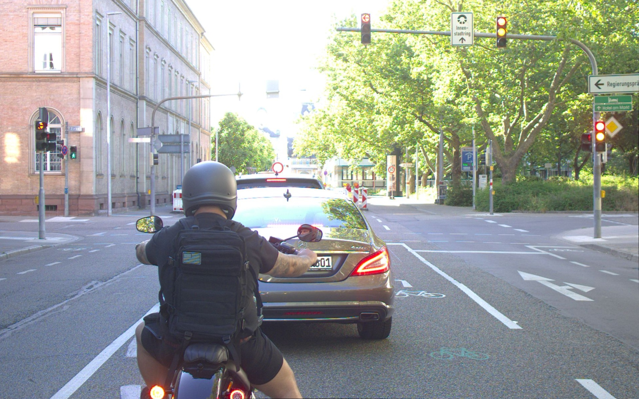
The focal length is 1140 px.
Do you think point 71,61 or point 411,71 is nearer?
point 71,61

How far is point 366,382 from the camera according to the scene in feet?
28.0

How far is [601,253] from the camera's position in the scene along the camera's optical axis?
25.2 m

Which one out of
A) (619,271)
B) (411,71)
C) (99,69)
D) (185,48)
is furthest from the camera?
(185,48)

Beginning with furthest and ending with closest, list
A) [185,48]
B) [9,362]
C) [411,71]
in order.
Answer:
[185,48]
[411,71]
[9,362]

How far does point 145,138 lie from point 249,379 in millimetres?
47622

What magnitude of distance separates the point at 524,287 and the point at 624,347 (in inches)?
236

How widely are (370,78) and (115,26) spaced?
2750 cm

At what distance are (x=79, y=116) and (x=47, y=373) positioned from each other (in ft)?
132

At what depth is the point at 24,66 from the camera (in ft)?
158

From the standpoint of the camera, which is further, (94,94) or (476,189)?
(476,189)

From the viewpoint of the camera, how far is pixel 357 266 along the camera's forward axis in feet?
31.9

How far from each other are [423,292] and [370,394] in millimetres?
7370

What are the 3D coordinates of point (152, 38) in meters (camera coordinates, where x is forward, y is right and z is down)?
(60.68, -8.79, -8.33)

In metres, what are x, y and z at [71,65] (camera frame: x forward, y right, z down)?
(48.78, -10.52, -5.55)

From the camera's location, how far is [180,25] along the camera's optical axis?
73069mm

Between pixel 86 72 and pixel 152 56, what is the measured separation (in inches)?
501

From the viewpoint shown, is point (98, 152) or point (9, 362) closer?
point (9, 362)

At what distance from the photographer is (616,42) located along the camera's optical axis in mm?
50812

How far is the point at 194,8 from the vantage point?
78523mm

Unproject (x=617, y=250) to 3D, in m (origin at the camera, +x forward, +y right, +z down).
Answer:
(25.52, 6.72, 1.22)

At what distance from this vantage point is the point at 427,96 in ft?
228

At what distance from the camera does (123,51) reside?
5382 centimetres
